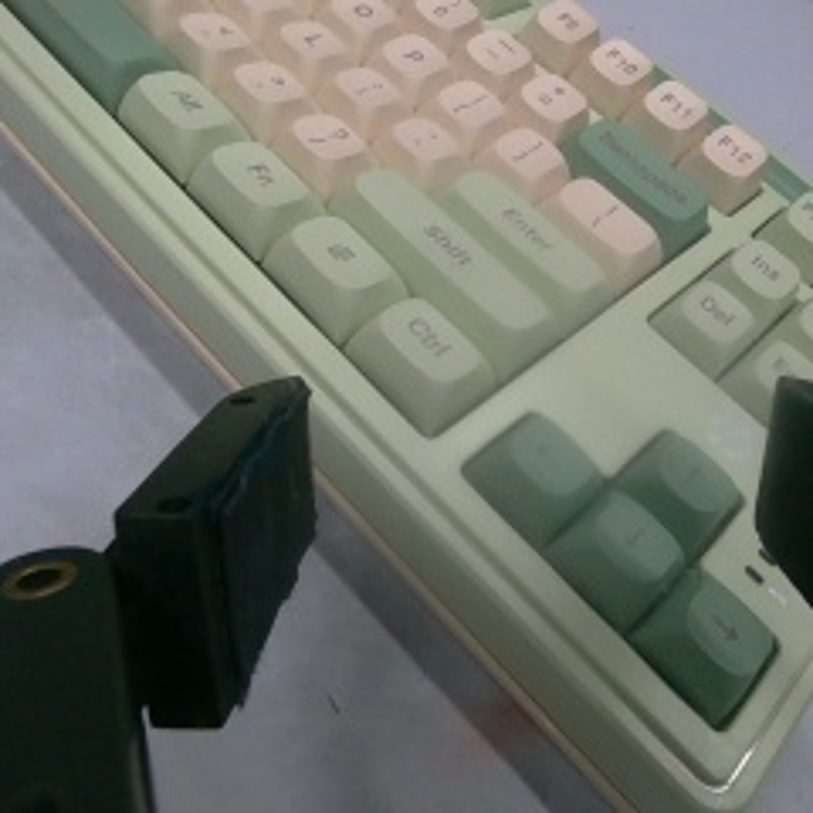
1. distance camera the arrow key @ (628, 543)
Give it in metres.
About 0.117m.
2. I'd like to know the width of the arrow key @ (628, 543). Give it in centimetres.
1.8cm, roughly.
